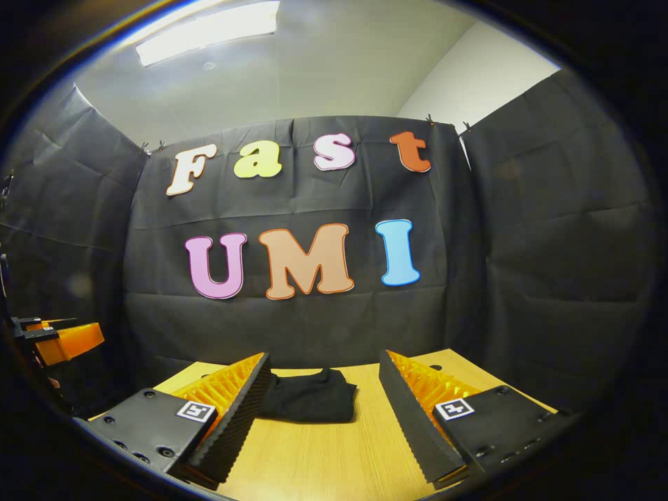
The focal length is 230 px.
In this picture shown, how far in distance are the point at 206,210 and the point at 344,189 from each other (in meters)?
0.646

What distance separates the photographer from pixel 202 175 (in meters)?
0.988

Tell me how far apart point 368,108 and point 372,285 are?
234.0cm

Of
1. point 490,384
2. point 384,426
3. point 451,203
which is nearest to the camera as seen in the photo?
point 384,426

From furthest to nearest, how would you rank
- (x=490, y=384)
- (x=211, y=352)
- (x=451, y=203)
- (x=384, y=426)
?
(x=451, y=203)
(x=211, y=352)
(x=490, y=384)
(x=384, y=426)

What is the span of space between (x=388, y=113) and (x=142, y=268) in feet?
9.552

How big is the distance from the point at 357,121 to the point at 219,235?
0.990m

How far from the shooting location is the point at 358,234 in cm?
94.8

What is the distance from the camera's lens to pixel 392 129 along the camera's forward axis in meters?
1.088

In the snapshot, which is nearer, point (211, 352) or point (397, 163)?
point (211, 352)

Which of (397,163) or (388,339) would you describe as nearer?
(388,339)

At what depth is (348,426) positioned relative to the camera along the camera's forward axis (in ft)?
1.265

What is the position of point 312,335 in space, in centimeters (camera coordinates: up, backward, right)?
(-37.7, -85.0, -8.1)

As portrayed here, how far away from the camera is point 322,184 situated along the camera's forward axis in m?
0.994

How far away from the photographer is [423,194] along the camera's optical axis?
3.280 feet

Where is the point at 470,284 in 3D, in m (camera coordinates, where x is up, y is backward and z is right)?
(-0.156, -0.908, 0.624)

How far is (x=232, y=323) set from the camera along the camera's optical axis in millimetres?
841

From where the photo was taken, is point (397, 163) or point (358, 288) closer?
point (358, 288)

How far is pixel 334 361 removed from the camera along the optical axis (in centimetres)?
82.5

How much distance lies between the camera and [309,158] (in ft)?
3.366

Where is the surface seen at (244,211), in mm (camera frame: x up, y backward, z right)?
(205, -949, -389)

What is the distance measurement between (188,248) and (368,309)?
0.848 metres

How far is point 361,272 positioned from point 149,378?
50.63 inches
